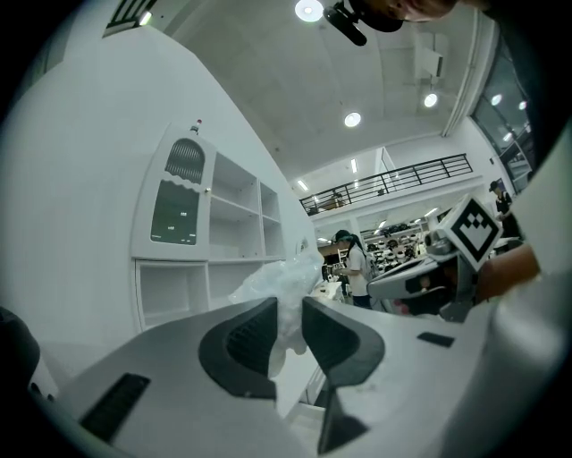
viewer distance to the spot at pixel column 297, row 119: 409.0 centimeters.
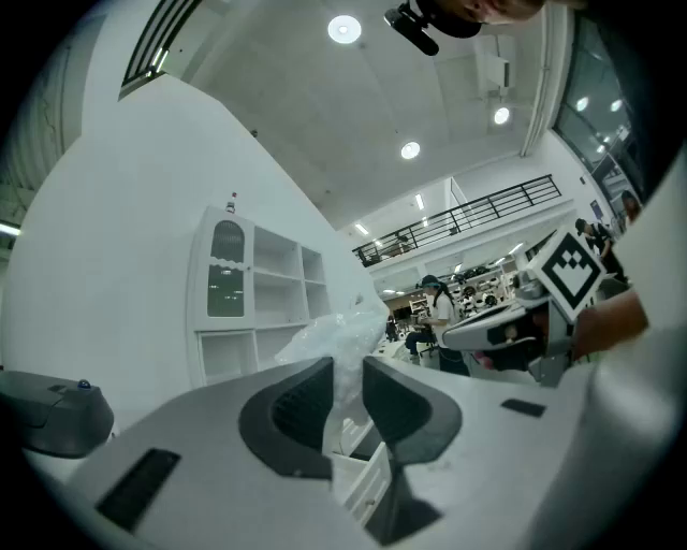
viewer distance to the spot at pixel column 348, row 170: 486.5 centimeters.
